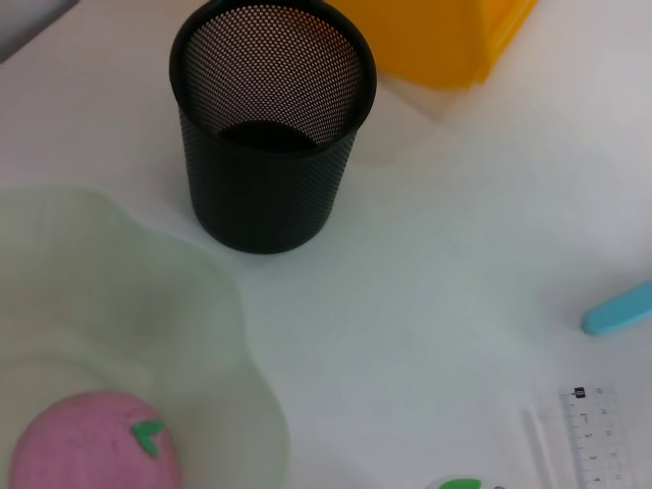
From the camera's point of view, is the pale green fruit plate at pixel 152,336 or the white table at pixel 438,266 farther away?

white table

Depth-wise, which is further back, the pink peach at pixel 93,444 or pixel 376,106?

pixel 376,106

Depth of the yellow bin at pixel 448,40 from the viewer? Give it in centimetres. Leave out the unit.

32.2

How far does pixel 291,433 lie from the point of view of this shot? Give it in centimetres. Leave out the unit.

29.8

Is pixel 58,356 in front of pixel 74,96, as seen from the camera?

yep

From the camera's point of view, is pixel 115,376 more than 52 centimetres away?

nope

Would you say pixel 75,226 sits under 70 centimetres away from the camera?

yep

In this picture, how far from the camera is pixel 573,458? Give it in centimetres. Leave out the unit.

30.3

